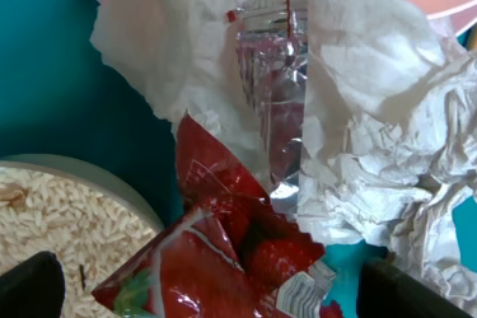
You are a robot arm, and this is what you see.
(1) How far does the TCP still need to travel forward to reach the level of the white tissue wad, in centimeters?
Solution: Approx. 2.2 cm
(2) aligned with the white tissue wad within 3.2 cm?
Solution: Nope
